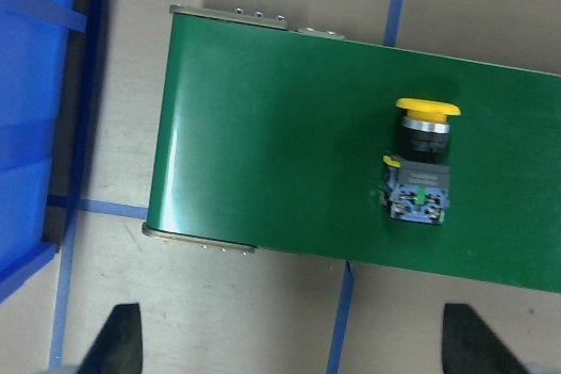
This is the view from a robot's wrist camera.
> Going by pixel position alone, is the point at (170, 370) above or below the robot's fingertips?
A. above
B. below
B. below
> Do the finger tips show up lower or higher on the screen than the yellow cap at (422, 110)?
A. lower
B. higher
A. lower
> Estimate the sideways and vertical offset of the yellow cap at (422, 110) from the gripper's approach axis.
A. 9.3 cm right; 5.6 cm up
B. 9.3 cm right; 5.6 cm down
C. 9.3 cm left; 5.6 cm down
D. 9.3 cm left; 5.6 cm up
A. 9.3 cm right; 5.6 cm up
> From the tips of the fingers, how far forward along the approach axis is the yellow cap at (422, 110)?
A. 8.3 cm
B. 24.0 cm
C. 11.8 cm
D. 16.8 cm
D. 16.8 cm
